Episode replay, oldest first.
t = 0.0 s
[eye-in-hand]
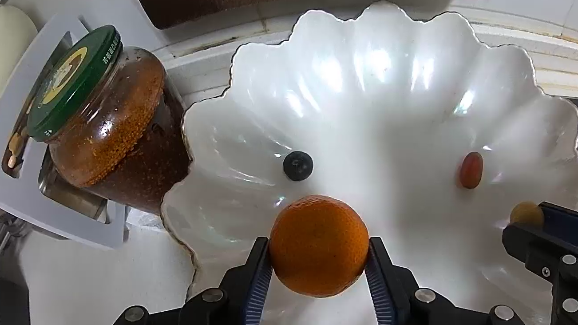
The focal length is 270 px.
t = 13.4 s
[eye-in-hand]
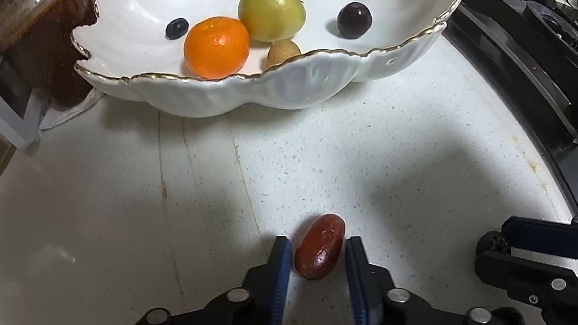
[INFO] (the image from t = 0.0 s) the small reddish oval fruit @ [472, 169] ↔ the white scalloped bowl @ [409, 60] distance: 11 cm.
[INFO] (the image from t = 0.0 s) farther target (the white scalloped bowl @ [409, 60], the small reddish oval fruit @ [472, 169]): The white scalloped bowl.
